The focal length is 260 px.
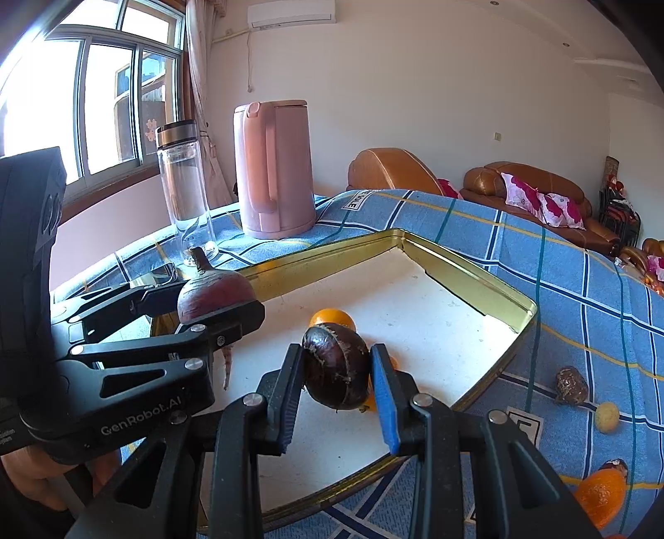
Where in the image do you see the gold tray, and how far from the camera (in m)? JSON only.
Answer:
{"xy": [473, 265], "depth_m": 0.223}

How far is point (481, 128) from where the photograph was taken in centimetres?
193.0

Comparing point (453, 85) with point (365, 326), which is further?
point (453, 85)

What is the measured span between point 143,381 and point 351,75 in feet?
8.41

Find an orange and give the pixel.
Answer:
(332, 319)

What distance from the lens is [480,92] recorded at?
5.605 ft

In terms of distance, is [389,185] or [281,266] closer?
[281,266]

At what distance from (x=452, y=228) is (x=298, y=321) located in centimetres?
25.7

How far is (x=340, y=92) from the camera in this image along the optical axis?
1.83m

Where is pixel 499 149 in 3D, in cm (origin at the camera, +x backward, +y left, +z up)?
(-203.2, -176.7, 146.1)

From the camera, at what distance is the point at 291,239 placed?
15.15 inches

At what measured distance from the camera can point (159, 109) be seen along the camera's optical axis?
1365 millimetres

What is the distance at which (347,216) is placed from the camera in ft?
1.33

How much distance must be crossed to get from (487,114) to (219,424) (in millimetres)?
3005

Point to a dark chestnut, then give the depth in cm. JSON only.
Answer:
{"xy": [337, 365], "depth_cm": 10.7}

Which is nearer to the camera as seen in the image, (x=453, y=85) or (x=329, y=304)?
(x=329, y=304)

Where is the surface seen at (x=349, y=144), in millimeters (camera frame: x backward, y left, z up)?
(-2122, -131, 1319)

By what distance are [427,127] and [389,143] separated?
0.43 m

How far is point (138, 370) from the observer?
6.5 cm

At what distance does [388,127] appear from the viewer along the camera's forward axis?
2022mm
